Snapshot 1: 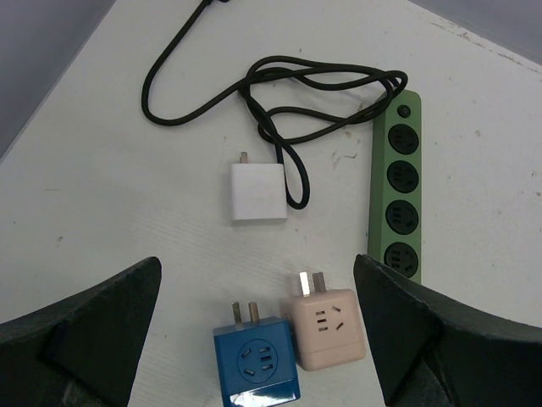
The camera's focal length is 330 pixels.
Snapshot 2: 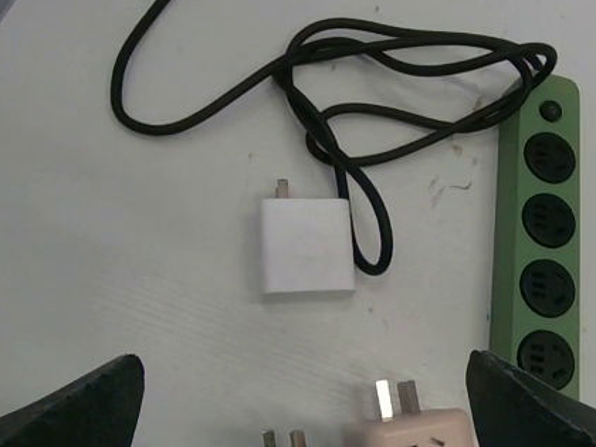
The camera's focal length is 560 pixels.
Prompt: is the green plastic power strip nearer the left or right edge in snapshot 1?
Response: right

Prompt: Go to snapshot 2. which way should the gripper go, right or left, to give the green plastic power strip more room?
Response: left

